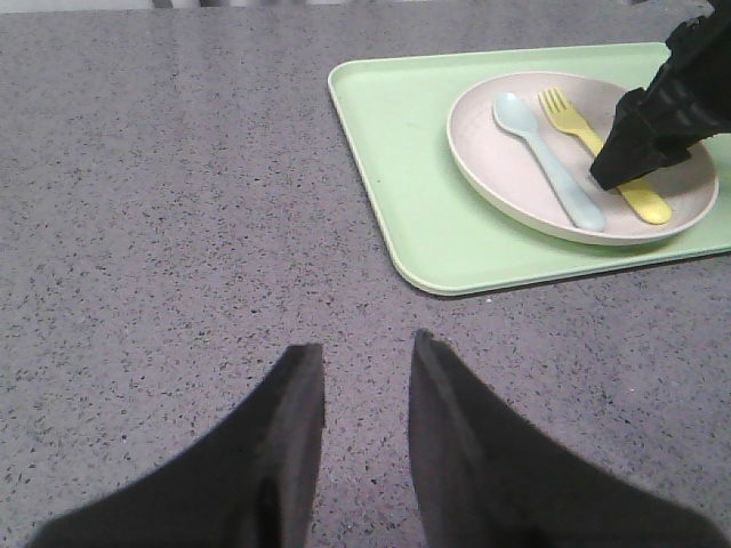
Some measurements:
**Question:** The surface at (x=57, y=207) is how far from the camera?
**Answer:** ~0.377m

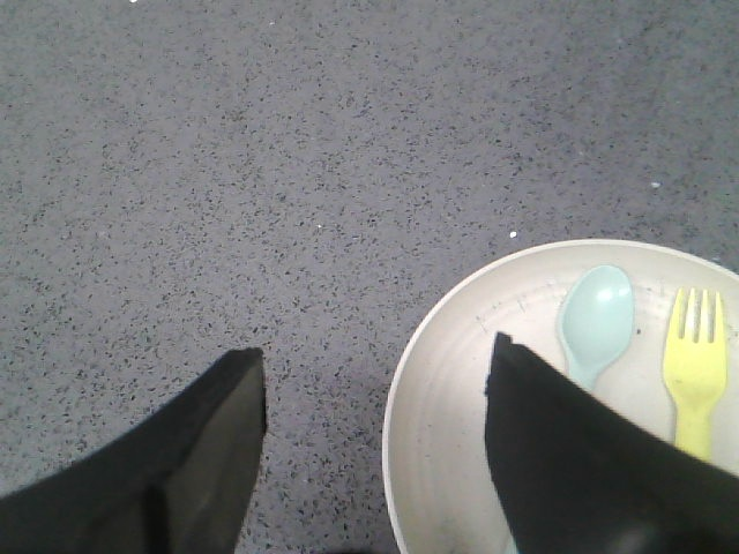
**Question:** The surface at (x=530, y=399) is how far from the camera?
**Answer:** ~0.098m

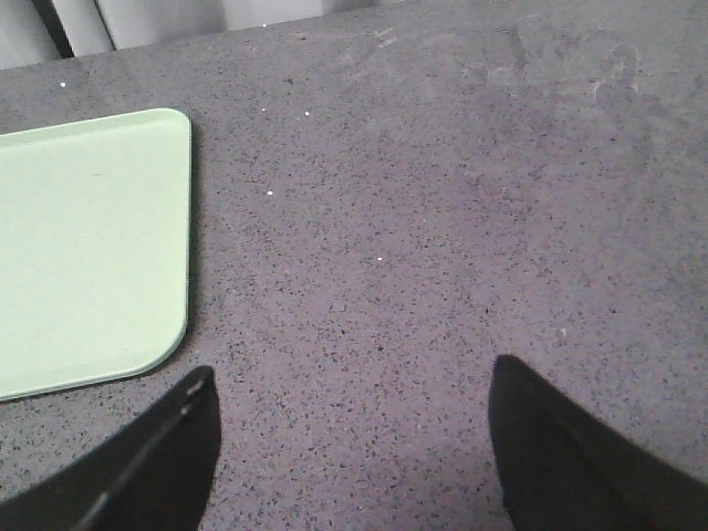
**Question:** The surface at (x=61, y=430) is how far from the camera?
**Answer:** ~0.328m

